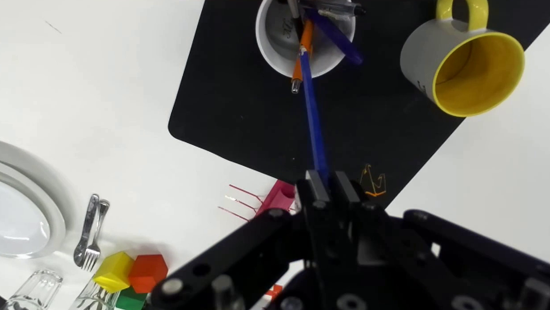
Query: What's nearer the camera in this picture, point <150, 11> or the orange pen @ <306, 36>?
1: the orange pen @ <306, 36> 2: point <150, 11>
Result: 1
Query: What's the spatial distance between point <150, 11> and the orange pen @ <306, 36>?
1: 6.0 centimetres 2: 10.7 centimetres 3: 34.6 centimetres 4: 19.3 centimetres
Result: 4
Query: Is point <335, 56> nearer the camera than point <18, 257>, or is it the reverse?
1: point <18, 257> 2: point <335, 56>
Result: 2
